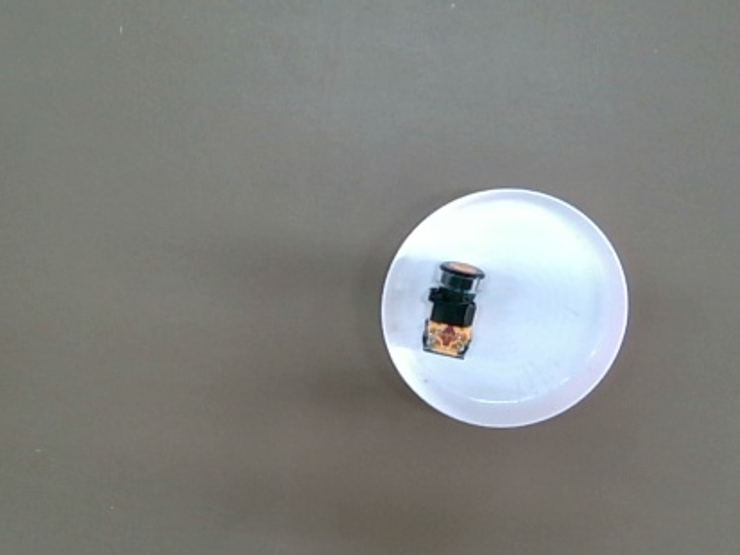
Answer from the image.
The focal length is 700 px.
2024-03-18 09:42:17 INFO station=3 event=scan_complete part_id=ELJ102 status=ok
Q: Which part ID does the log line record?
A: ELJ102
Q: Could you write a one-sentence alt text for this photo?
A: A small black and orange component sits in a round white dish on a plain grey-brown surface.
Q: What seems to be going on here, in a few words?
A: Possibly picking up or placing a small part
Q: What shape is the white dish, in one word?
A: Round
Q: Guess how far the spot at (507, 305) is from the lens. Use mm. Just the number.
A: 534
